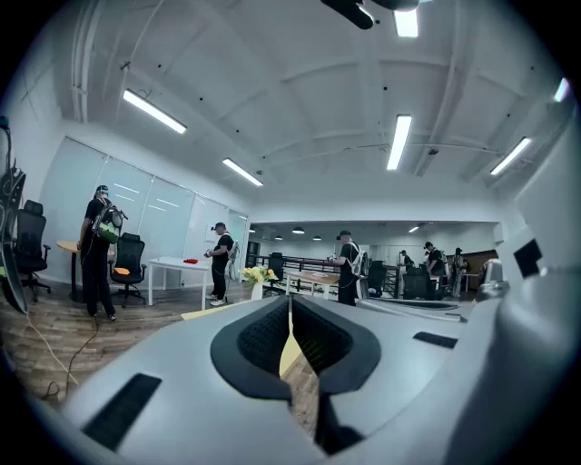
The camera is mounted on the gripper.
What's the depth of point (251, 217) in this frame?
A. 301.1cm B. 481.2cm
B
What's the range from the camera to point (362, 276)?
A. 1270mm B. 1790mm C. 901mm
B
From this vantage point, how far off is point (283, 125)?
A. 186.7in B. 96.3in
B
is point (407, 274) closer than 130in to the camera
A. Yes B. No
A
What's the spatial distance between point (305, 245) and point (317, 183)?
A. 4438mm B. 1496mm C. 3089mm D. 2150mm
C
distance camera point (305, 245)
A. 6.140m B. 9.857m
A
